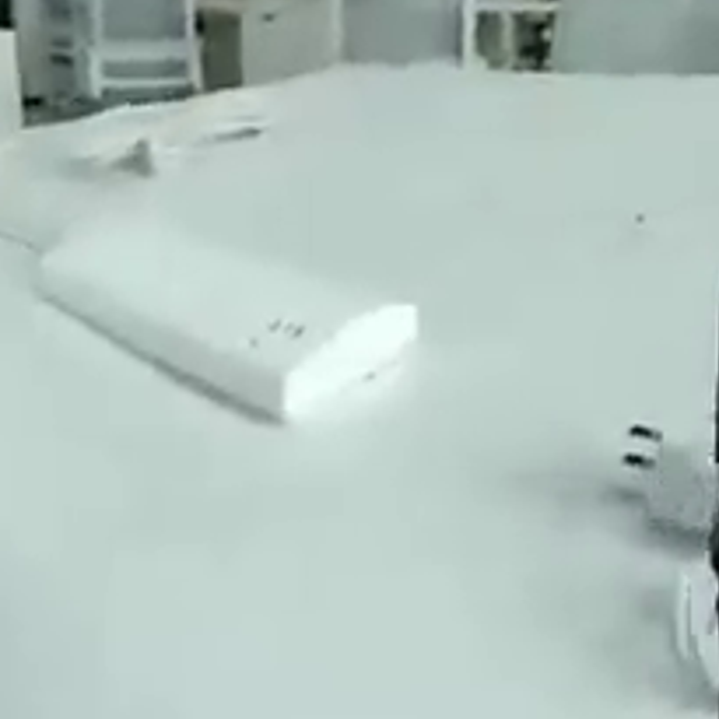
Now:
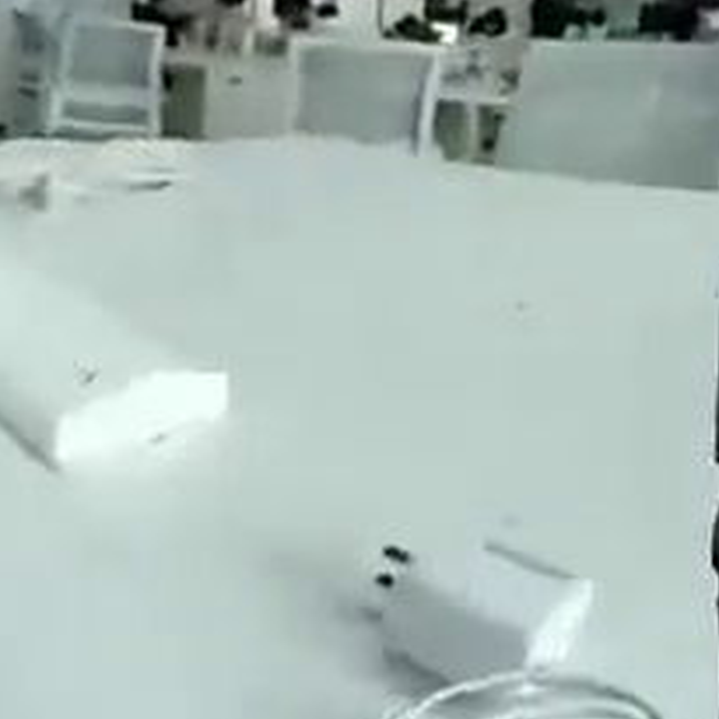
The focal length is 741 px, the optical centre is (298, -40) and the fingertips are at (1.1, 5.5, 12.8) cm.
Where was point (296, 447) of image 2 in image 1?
[492, 360]
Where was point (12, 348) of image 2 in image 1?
[197, 316]
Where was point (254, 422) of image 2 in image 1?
[444, 345]
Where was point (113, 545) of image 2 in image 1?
[341, 482]
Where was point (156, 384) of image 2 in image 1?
[358, 327]
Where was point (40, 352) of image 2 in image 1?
[228, 315]
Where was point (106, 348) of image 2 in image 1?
[303, 303]
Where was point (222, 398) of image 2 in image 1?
[413, 327]
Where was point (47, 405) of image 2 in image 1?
[263, 364]
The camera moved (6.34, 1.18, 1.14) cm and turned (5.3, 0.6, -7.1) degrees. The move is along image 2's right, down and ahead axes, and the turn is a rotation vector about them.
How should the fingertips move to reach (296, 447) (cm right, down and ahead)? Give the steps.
Same point in image 1: (492, 360)
Lens distortion: too large to triangulate
Depth by eye ≈ 28.1 cm
Right of the camera ≈ -0.1 cm
Down from the camera ≈ 21.9 cm
Offset = (right, down, depth) - fingertips = (-0.1, 21.9, 28.1) - (1.1, 5.5, 12.8) = (-1.2, 16.4, 15.3) cm
Between the fingers? no
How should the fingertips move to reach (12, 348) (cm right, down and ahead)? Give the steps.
Same point in image 1: (197, 316)
Lens distortion: too large to triangulate
Depth by eye ≈ 28.9 cm
Right of the camera ≈ -13.2 cm
Down from the camera ≈ 18.0 cm
Offset = (right, down, depth) - fingertips = (-13.2, 18.0, 28.9) - (1.1, 5.5, 12.8) = (-14.3, 12.5, 16.1) cm
Between the fingers? no
